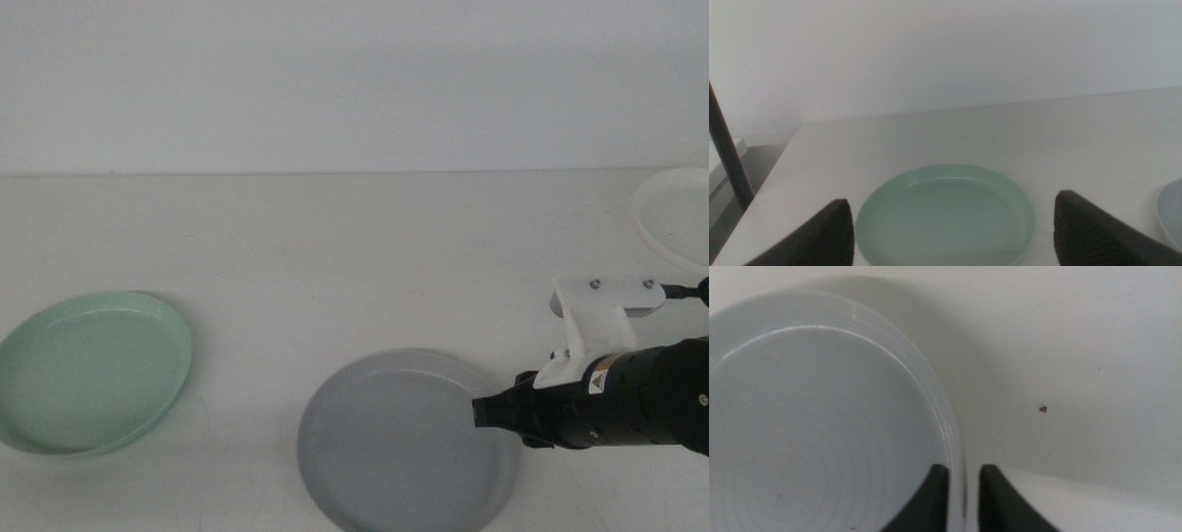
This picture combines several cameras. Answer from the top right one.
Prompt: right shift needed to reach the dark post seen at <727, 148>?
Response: No

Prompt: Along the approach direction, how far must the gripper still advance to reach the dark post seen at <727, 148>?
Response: 275mm or so.

